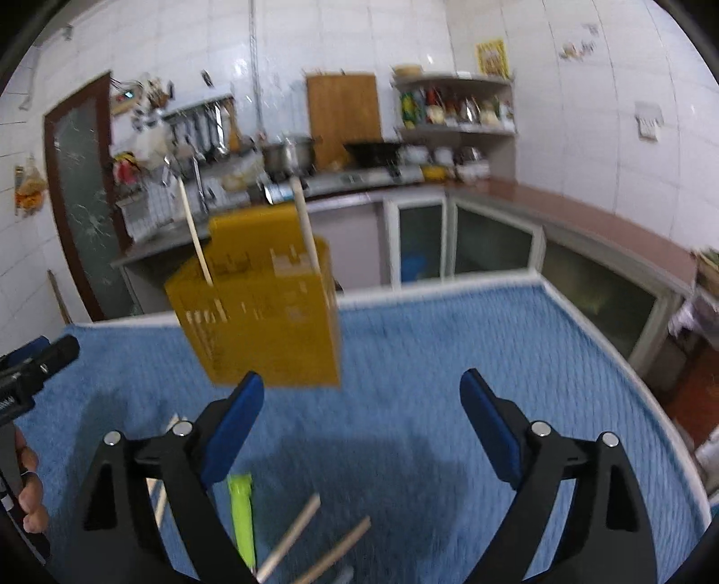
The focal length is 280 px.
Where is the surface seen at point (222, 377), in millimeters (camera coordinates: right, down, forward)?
(-150, 90, 266)

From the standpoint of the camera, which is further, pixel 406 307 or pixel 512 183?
pixel 512 183

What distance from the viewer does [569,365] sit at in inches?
9.89

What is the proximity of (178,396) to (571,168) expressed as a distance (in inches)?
64.78

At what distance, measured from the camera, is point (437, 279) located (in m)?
1.429

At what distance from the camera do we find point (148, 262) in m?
0.937

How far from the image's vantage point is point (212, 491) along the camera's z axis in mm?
166

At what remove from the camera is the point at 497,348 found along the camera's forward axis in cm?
29.5

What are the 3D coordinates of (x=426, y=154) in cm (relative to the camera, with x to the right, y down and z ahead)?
(40.5, -85.8, 150.2)

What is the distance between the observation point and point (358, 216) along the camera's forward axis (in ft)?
3.824

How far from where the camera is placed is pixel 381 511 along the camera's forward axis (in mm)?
159

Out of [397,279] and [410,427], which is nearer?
[410,427]

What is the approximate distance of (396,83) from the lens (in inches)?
52.44

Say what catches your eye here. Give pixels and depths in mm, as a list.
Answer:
- towel [449,359]: 291 mm
- green handle [242,516]: 145 mm

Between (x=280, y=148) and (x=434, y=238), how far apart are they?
83.2cm

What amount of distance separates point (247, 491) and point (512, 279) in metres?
0.461

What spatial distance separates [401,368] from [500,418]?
217 millimetres

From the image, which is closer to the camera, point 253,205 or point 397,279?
point 253,205
